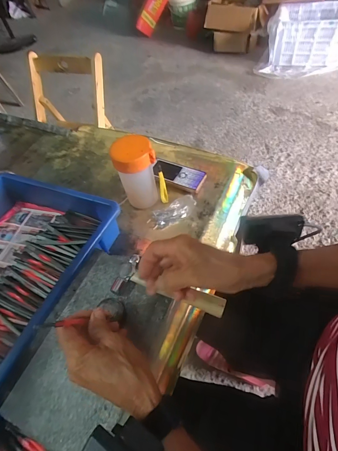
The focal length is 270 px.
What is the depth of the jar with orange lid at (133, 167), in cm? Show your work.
Endpoints: (122, 136), (153, 206)
Physical span ≈ 13.8 cm
Apparent span = √((153 − 122)² + (206 − 136)²) = 77 px
Depth = focal length × physical span / apparent span = 270 × 13.8 / 77 = 48.4 cm
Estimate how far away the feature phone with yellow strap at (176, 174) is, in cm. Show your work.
Endpoints: (153, 167), (203, 182)
Physical span ≈ 11.1 cm
Apparent span = √((203 − 153)² + (182 − 167)²) = 52 px
Depth = focal length × physical span / apparent span = 270 × 11.1 / 52 = 57.6 cm
